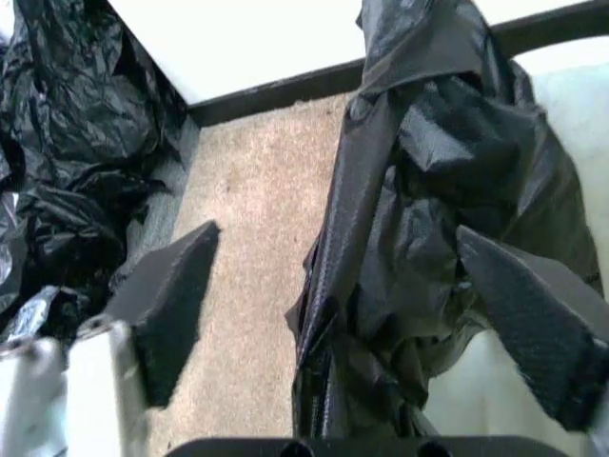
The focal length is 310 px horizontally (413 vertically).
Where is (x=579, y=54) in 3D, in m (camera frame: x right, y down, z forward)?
(0.151, -0.071, 0.167)

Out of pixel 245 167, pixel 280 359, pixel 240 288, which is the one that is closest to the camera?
pixel 280 359

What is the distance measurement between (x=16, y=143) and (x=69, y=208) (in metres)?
0.120

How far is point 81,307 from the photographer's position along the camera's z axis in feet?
1.828

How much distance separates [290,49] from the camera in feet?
1.834

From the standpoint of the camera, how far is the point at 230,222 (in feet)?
2.022

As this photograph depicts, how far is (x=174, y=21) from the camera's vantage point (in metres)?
0.560

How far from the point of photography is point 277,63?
1.926ft

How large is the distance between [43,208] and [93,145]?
0.126 metres

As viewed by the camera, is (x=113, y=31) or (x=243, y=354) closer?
(x=243, y=354)

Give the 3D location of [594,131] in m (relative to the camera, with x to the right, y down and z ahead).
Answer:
(0.175, -0.044, 0.184)

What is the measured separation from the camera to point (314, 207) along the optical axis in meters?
0.547

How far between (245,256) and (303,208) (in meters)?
0.126

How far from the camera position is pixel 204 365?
520 mm

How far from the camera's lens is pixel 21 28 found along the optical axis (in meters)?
0.576

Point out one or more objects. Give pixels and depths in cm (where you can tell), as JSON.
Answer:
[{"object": "pale bin", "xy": [571, 105], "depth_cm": 17.9}, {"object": "garbage bag", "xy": [418, 229]}]

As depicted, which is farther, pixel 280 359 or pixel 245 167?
pixel 245 167

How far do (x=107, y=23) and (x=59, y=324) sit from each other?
1.462 feet
